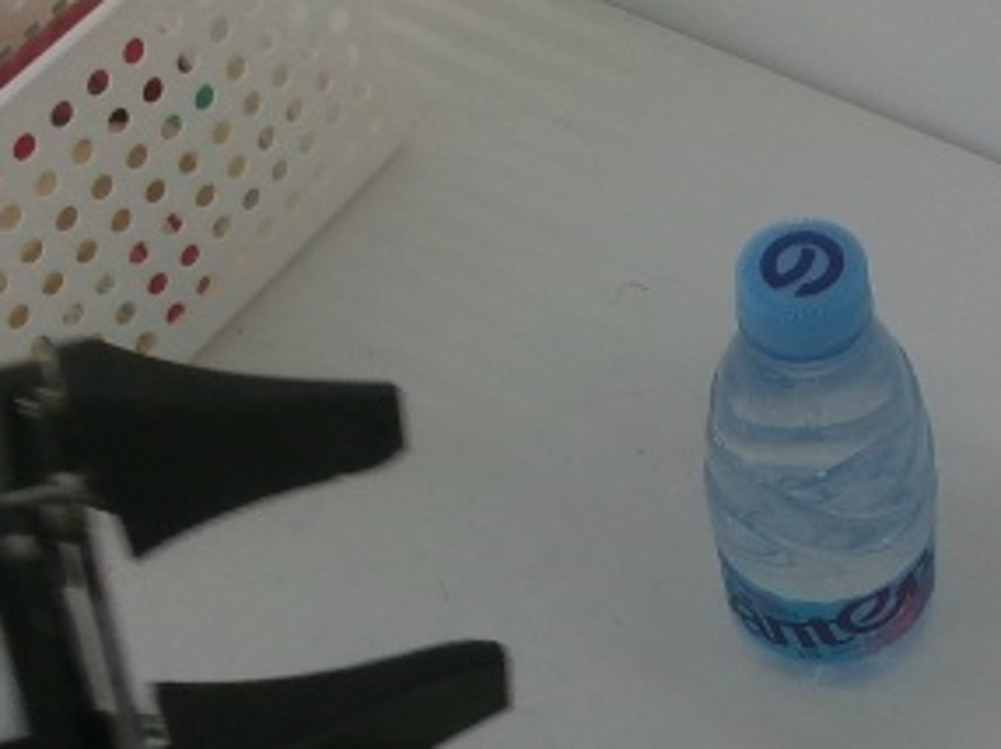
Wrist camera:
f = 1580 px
With sorted(objs, key=lambda o: -o.x), would the dustbin appear after or before a detection at the image's centre column?
1. before
2. after
2

If this camera image were flipped horizontally once, which side of the bottle at 824,474 would the dustbin be on: left or right?
1. right
2. left
1

